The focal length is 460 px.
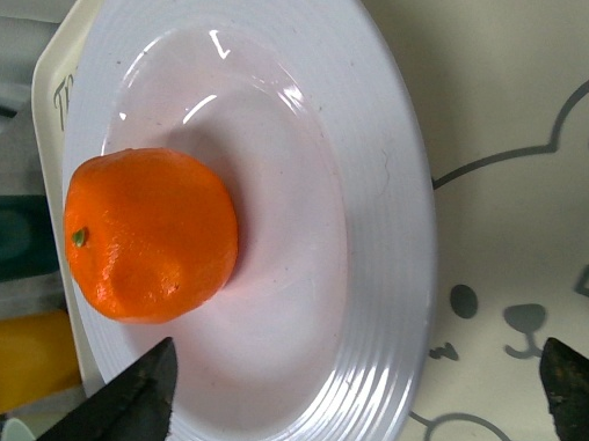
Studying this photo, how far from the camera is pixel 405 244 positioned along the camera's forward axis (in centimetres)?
11.9

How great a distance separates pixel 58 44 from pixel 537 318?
0.320 m

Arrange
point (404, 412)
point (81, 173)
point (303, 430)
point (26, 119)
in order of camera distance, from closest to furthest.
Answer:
point (404, 412) < point (303, 430) < point (81, 173) < point (26, 119)

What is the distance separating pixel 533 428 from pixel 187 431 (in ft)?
0.463

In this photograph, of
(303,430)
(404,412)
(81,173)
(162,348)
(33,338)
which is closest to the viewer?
(162,348)

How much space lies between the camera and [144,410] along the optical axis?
3.23 inches

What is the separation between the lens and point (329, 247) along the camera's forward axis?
17.1 centimetres

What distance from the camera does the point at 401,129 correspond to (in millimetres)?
115

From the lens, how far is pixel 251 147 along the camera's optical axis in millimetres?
196

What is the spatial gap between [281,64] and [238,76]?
0.132 feet

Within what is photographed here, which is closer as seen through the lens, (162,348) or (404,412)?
(162,348)

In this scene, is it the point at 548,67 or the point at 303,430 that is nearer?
the point at 548,67

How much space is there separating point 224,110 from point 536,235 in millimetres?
135

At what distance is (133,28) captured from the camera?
19.7 cm

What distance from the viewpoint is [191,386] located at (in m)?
0.212

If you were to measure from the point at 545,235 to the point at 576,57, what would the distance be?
0.045 m

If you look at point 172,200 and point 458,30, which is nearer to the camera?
point 458,30

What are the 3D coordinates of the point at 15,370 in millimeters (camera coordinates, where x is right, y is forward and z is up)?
(-197, 325, -106)

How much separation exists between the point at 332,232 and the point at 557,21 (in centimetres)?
9.3

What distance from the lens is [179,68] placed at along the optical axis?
19.8cm

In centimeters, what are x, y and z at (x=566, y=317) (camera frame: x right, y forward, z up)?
(7.2, 11.7, -2.6)

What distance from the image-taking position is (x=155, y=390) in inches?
3.39

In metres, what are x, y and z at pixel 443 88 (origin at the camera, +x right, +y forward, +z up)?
(0.044, 0.138, 0.039)
